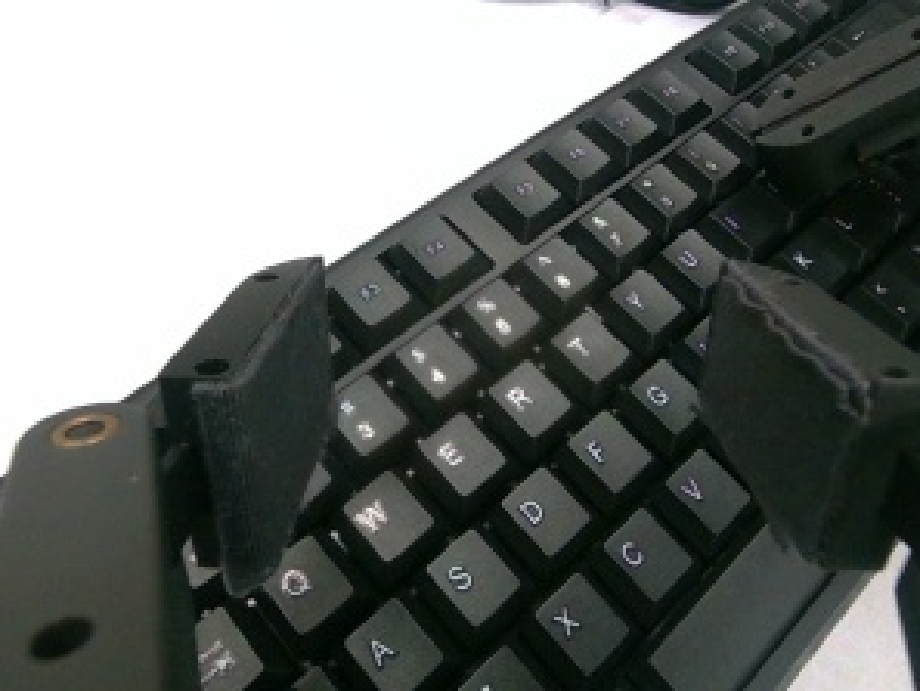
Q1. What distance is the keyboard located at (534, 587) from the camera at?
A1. ~12.7 cm.

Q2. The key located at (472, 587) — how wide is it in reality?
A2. ~1.4 cm.

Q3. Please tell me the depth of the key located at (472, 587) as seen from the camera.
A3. ~12.3 cm.

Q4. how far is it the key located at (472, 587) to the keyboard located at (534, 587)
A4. ~1.2 cm.

